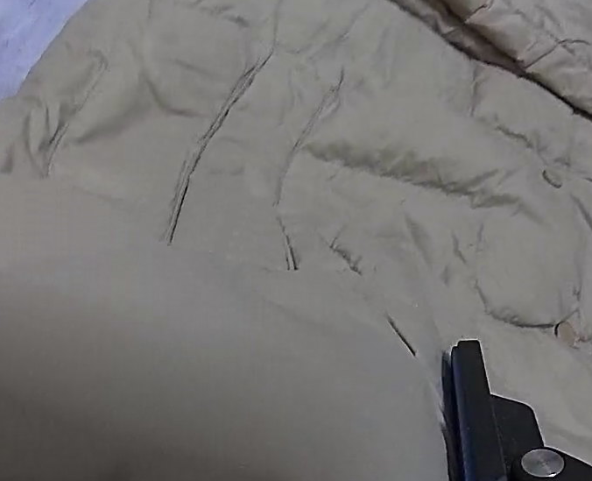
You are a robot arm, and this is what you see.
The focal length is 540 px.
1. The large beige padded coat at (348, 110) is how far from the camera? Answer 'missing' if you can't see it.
The range from the camera to the large beige padded coat at (348, 110) is 25.8 cm.
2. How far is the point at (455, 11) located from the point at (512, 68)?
Straight-line distance, the point at (455, 11) to the point at (512, 68): 5.9 cm.
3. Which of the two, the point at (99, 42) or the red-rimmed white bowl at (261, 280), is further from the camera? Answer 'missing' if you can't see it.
missing
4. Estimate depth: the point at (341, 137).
The point at (341, 137) sits 25.4 cm from the camera.
